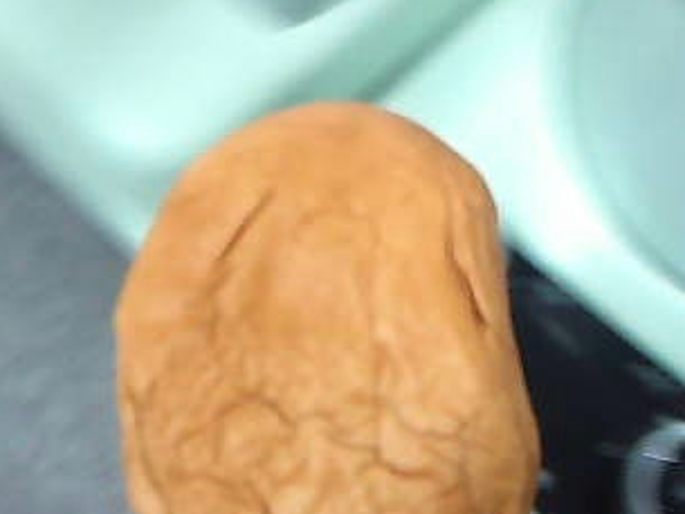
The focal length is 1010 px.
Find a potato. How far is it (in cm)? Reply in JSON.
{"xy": [326, 420], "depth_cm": 10.8}
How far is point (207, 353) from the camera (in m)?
0.111
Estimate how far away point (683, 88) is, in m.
0.214
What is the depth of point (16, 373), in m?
0.314
